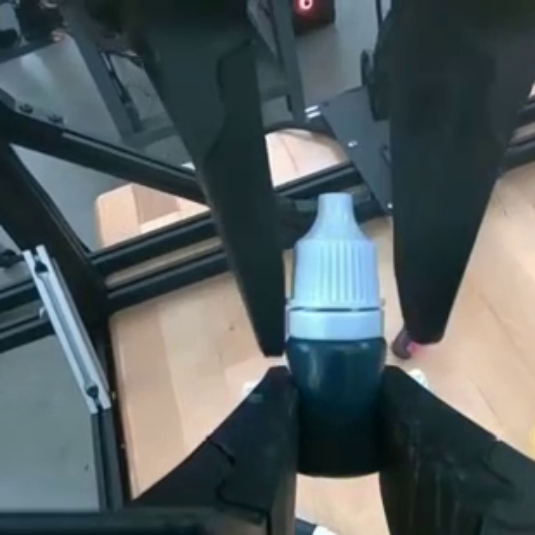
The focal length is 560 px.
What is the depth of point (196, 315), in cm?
53.7
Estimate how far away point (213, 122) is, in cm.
9.1
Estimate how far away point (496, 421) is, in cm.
42.1
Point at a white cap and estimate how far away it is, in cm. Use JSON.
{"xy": [335, 295], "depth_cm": 9.3}
